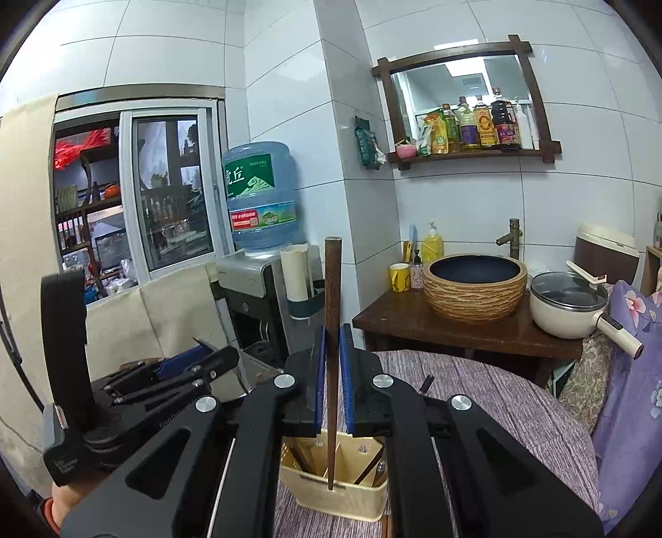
* **the spot at pixel x=274, y=348–the spot at pixel x=458, y=344 distance (centimetres):** 63.4
* **the spot at pixel x=427, y=84 depth value (centimetres):** 86.4
* **camera proximity the spot at pixel x=281, y=297 vs the spot at pixel x=458, y=344:** spot at pixel x=458, y=344
* **measured distance the spot at pixel x=281, y=297 to the spot at pixel x=504, y=247 (centimetres):** 90.7
* **farther item, the spot at pixel x=456, y=371 vs the spot at pixel x=274, y=348:** spot at pixel x=274, y=348
